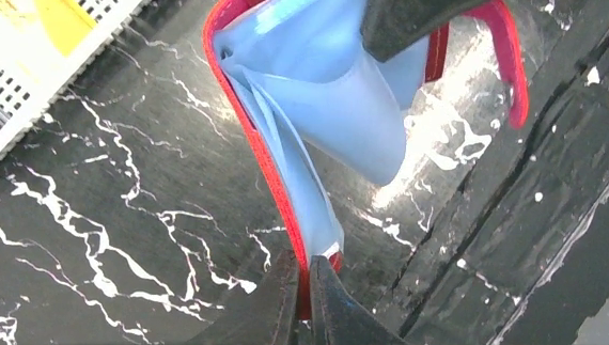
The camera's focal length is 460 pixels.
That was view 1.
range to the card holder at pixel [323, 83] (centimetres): 14.0
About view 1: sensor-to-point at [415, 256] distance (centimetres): 35.6
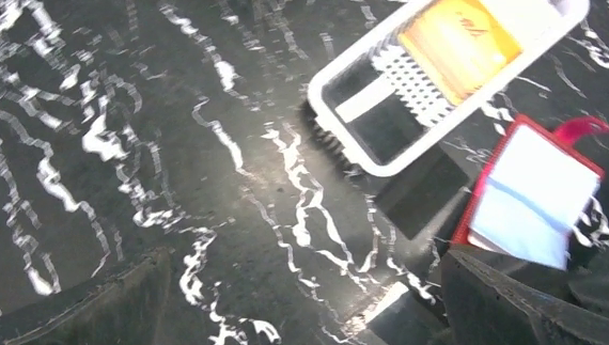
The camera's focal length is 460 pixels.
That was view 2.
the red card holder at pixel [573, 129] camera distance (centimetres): 45.0
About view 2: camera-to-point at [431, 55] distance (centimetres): 43.9
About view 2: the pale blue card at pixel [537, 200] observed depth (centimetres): 42.9
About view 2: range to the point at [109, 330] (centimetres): 10.6
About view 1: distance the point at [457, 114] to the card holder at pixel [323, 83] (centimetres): 23.2
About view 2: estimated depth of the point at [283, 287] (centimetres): 40.5
